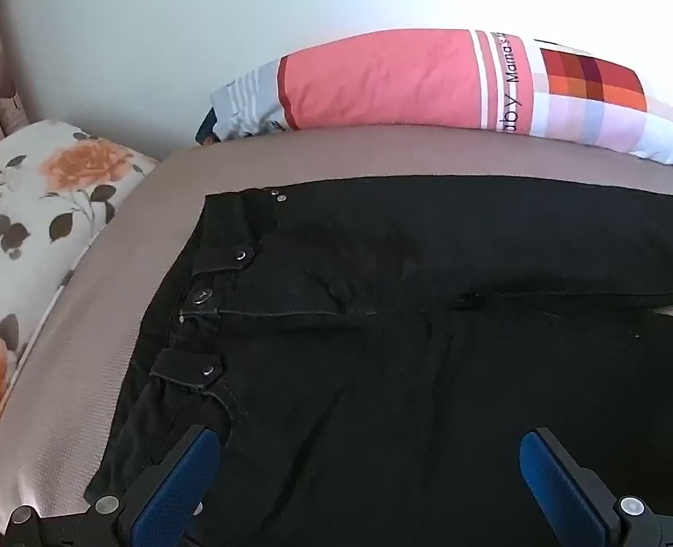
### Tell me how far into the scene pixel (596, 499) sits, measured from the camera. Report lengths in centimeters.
Close to 5.5 cm.

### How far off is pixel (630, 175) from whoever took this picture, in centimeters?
I'd estimate 37.2 cm.

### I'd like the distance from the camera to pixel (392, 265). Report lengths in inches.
Its depth is about 10.3 in.

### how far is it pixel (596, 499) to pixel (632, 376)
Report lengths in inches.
Roughly 7.7 in.

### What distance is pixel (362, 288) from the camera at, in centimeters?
About 25.5 cm.

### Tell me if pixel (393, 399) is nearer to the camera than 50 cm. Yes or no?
Yes

